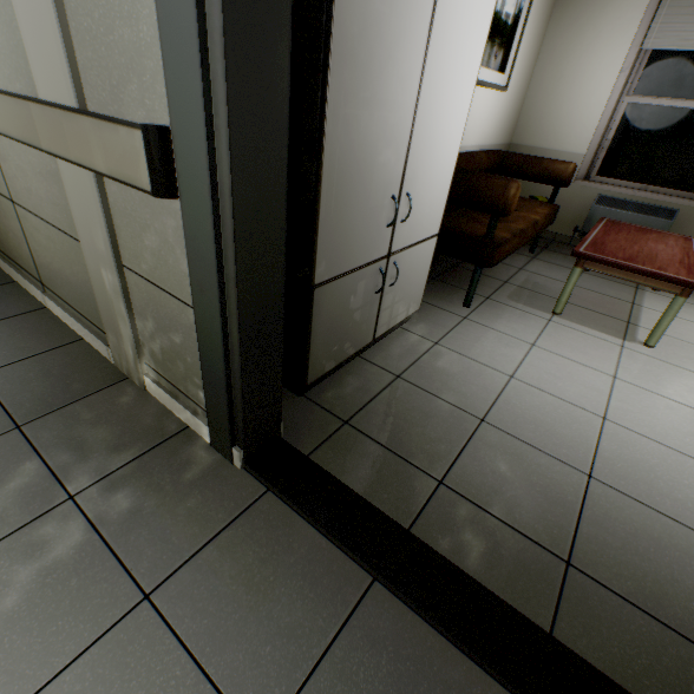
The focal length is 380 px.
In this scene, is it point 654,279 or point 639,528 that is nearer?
point 639,528

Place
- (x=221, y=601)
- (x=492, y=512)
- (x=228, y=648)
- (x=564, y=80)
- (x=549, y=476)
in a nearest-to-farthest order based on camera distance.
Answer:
(x=228, y=648), (x=221, y=601), (x=492, y=512), (x=549, y=476), (x=564, y=80)

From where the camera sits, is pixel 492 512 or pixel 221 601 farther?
pixel 492 512

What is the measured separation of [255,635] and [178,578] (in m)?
0.30

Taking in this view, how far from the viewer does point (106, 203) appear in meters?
1.36

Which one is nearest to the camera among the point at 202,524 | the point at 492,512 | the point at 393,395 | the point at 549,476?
the point at 202,524

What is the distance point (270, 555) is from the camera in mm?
1269

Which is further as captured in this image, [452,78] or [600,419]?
[600,419]

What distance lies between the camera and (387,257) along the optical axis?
77.6 inches

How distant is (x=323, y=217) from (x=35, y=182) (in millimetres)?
1403

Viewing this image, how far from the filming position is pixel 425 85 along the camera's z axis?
1601mm

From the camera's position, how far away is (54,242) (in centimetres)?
186

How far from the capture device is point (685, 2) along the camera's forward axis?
3569 millimetres

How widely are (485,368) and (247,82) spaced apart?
1.98 meters

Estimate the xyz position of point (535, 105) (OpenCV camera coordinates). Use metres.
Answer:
(2.23, -2.87, 4.55)

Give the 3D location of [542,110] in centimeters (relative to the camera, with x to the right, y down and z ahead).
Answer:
(230, -280, 452)

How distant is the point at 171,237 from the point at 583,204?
16.6 feet

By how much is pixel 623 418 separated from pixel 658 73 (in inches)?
162

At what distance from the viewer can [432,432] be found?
1838mm

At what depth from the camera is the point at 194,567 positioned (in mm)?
1207

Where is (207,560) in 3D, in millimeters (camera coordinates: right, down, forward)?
(-460, 699, 1230)

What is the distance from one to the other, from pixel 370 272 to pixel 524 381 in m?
1.17

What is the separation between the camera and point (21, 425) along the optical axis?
5.18 feet
